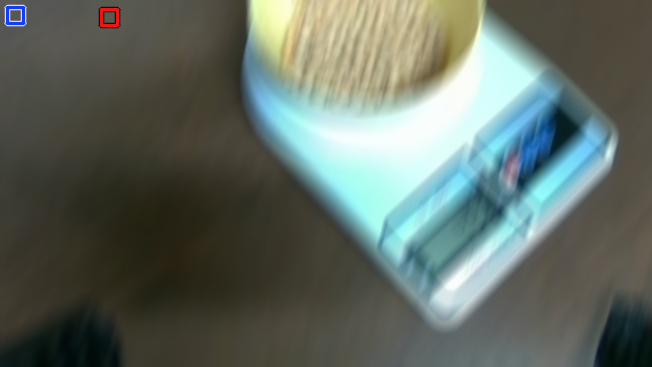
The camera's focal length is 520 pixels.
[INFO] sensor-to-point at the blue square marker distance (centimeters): 37.2
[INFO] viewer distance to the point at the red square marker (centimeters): 36.6
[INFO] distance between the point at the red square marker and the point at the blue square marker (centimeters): 6.8
